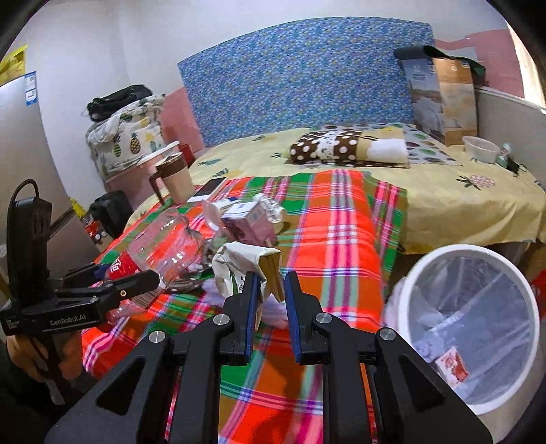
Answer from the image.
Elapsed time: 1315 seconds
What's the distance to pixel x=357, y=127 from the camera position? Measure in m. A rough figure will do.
1.13
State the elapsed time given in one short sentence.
The elapsed time is 1315 seconds.
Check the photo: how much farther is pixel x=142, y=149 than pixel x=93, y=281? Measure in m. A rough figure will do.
0.86
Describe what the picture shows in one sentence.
A cluttered table with a bright red, green and blue checked cover stands in front of a bed with a blue headboard, with a white basin to the right and black gripper parts in the foreground.
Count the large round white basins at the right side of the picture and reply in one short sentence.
There is one large round white basin.
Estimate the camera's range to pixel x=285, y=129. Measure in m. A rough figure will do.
1.38
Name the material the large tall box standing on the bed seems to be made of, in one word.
Cardboard
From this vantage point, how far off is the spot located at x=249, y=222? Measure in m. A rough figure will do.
0.27
